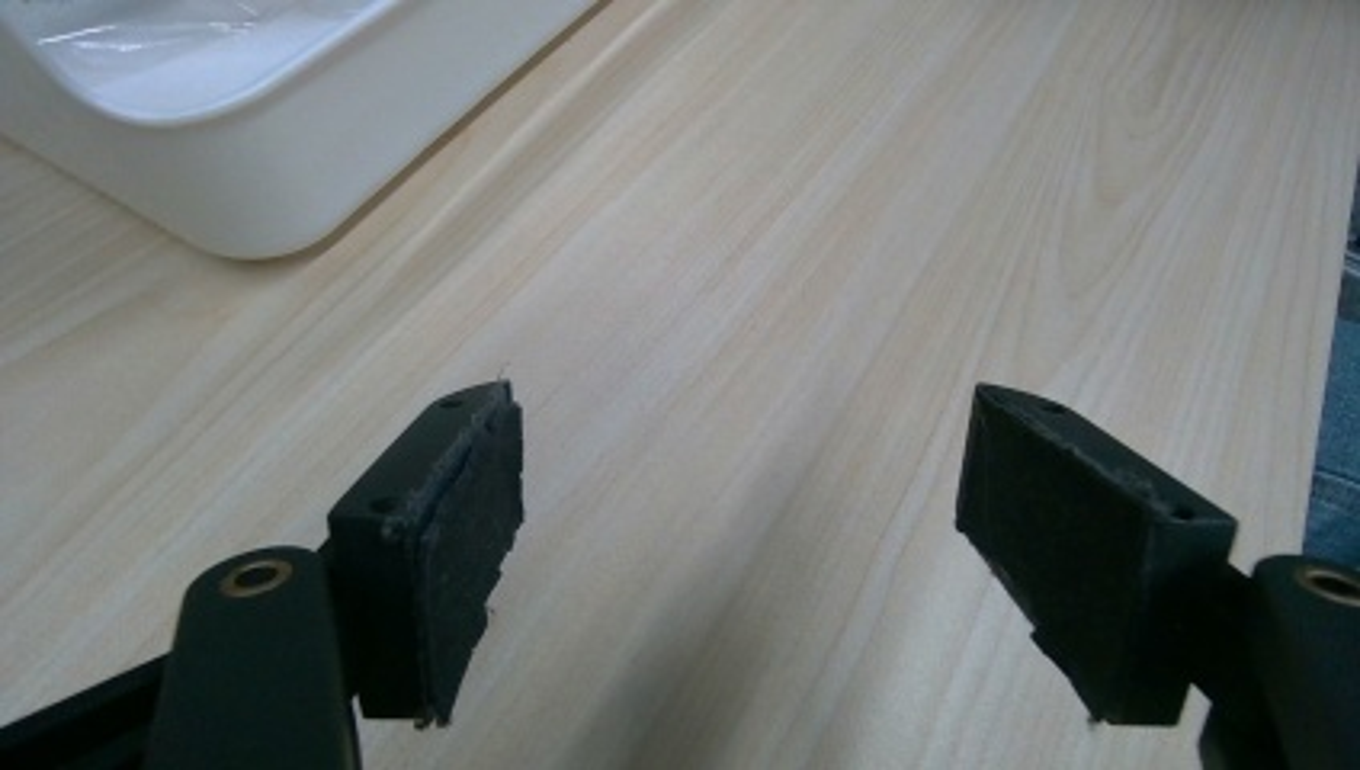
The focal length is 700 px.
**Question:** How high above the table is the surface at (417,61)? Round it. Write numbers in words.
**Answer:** One inch

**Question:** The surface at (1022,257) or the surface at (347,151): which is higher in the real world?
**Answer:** The surface at (347,151)

